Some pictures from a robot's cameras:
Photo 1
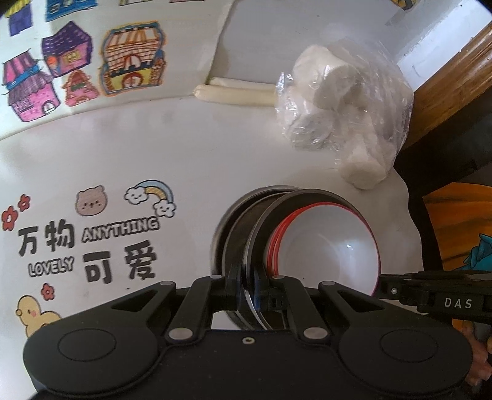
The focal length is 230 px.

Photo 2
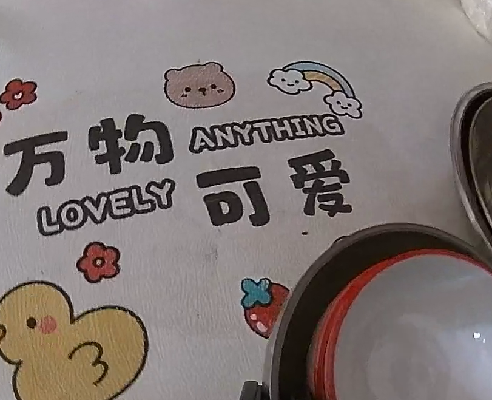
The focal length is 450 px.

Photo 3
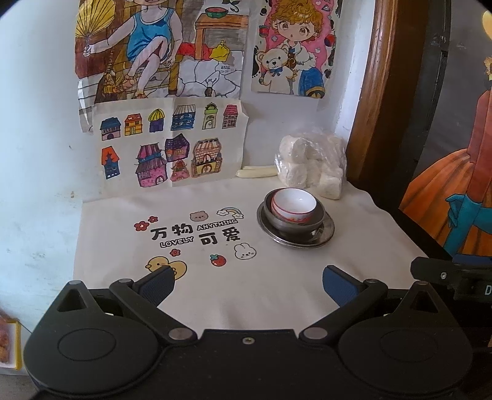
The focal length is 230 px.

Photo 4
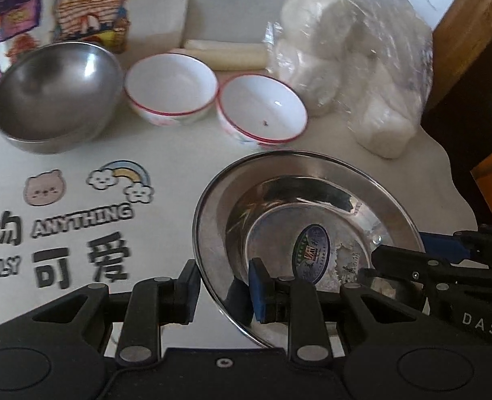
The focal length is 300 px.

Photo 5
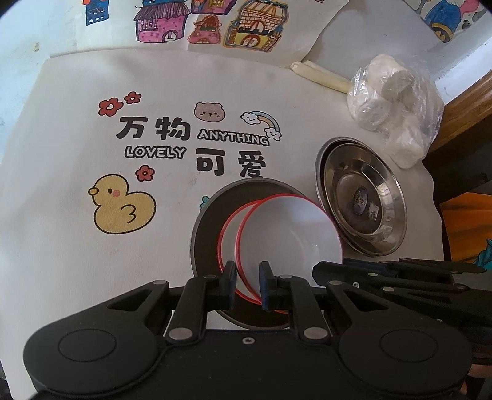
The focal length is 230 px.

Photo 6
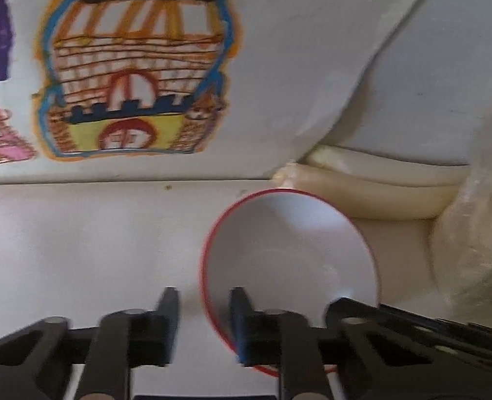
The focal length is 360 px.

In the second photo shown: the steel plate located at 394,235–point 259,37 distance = 16.9 cm.
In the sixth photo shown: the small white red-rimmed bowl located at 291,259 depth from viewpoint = 18.6 cm.
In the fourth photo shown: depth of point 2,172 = 20.8 cm.
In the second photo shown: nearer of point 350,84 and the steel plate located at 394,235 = The steel plate located at 394,235.
